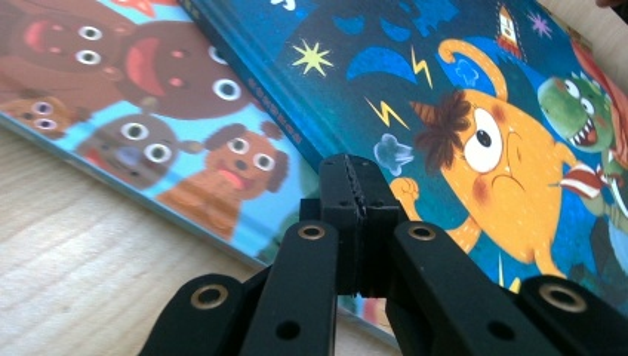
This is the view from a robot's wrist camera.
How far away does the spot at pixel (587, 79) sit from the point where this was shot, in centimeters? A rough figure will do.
That's 19 centimeters.
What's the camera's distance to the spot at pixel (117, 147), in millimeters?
93 millimeters.
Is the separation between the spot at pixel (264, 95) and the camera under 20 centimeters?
Yes.
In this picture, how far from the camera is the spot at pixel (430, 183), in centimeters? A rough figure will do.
It's roughly 12 centimeters from the lens.
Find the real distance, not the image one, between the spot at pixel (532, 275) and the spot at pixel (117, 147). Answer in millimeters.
Just about 147 millimeters.
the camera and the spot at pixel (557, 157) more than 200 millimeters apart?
No.
